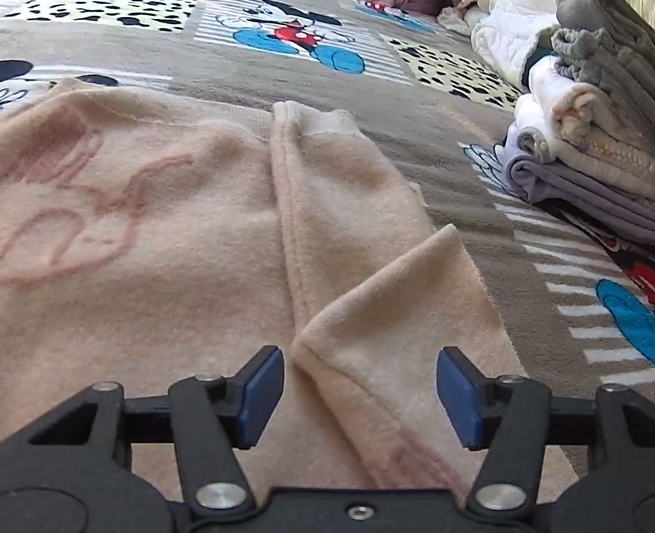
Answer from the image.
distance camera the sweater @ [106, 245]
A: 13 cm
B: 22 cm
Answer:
B: 22 cm
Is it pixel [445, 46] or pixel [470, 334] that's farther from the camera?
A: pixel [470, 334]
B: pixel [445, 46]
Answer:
B: pixel [445, 46]
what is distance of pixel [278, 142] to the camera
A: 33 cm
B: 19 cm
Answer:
A: 33 cm
